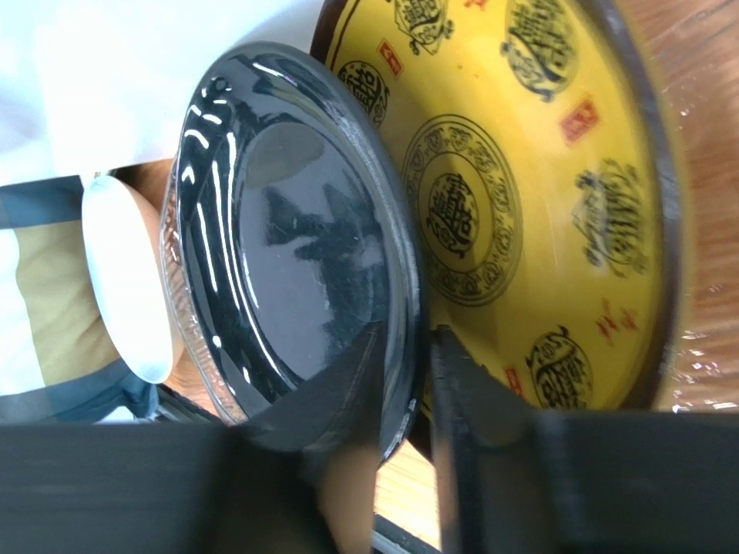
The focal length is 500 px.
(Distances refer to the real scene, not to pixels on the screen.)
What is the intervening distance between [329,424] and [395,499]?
0.200m

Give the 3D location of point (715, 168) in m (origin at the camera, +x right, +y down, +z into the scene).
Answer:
(0.079, -0.025, 0.106)

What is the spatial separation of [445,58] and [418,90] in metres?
0.014

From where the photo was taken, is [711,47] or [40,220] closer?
[711,47]

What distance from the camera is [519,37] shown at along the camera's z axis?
12.1 centimetres

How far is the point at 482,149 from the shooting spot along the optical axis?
0.453 feet

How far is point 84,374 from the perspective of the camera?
635 mm

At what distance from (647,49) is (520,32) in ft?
0.100

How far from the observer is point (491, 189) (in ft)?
0.458

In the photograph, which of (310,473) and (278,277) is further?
(278,277)

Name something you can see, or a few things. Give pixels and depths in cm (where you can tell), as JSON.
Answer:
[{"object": "yellow patterned plate", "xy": [522, 208]}, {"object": "black plate", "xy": [279, 231], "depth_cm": 19.1}]

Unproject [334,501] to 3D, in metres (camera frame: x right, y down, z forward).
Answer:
(-0.004, 0.026, 0.058)

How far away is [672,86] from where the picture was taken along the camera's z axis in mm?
110

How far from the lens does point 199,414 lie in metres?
0.526

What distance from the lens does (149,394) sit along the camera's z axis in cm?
67.9

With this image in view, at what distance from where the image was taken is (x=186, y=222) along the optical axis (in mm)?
215

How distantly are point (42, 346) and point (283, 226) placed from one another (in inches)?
21.52

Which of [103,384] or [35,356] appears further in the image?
[103,384]
